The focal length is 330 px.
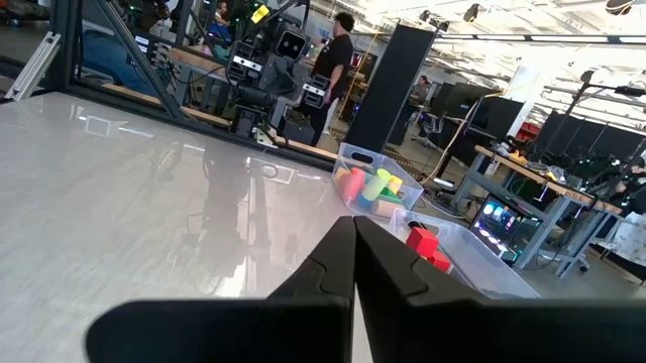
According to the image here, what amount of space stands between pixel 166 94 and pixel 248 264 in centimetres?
46.9

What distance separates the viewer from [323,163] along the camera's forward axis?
0.788m

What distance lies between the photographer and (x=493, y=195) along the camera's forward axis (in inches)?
128.49

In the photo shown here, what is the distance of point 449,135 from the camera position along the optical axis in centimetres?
441.3

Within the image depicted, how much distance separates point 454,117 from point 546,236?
1.880 meters

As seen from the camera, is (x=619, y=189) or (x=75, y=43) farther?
(x=619, y=189)

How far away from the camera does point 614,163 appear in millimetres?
3075

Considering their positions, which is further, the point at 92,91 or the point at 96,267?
the point at 92,91

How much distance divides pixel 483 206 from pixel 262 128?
10.303 ft

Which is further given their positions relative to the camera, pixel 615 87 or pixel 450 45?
pixel 450 45

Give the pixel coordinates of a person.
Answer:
(341, 50)

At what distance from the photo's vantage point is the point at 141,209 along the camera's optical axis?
393mm

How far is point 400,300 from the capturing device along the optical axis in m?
0.063

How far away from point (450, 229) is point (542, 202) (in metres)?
3.119

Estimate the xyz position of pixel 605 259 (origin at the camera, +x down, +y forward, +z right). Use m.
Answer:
(1.022, 4.239, 3.713)

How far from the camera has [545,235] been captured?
289.6cm

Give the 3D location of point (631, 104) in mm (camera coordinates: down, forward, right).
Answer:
(-804, 3383, 3232)

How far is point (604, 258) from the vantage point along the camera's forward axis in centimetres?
424.8
